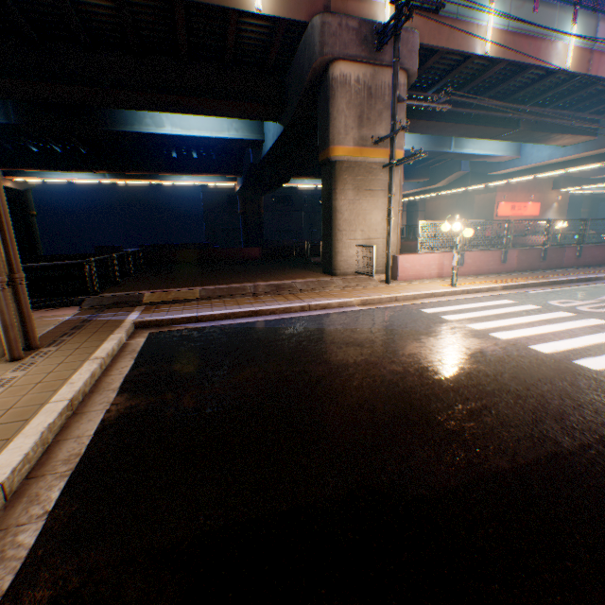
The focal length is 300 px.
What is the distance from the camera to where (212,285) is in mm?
10922

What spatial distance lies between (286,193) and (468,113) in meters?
38.0

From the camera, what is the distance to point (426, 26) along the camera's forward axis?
1225cm

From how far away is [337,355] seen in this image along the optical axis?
5422 millimetres

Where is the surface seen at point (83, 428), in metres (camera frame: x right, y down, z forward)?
(-2.53, 1.46, 3.50)

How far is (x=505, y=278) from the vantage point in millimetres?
12008

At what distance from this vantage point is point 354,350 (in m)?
5.66

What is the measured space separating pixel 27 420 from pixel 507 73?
2201 centimetres

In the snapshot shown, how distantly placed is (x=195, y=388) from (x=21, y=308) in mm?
3702

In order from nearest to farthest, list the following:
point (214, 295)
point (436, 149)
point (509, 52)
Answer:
point (214, 295) → point (509, 52) → point (436, 149)

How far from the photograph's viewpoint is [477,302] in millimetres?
9141

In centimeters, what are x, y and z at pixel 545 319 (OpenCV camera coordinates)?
(580, 42, 720)

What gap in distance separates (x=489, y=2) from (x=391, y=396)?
17.8m

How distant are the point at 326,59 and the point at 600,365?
11892mm

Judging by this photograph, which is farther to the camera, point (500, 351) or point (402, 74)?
point (402, 74)

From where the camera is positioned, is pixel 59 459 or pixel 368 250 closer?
pixel 59 459

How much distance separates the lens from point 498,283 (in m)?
10.9

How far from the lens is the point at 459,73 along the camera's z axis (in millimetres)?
15195

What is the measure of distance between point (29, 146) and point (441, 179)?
38.7m

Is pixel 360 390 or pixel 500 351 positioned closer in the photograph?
pixel 360 390

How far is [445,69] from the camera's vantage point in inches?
575

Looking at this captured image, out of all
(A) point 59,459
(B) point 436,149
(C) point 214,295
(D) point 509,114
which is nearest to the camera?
(A) point 59,459

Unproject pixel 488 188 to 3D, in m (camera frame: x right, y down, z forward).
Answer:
(22.18, -13.60, 36.12)
